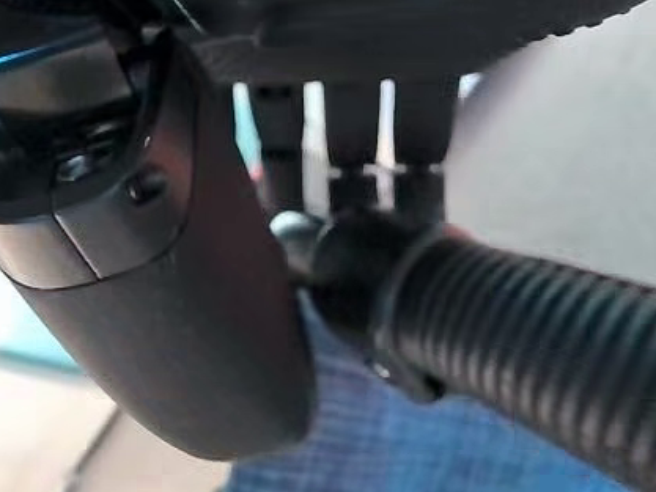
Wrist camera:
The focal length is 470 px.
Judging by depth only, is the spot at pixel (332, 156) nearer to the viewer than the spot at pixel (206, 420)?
Nope.
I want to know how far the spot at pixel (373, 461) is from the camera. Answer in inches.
7.0 inches.
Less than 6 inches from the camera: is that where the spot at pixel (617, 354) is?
Yep.
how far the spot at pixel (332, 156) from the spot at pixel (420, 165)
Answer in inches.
1.1 inches.
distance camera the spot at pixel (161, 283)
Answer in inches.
2.6 inches.
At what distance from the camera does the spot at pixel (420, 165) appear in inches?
6.2 inches.
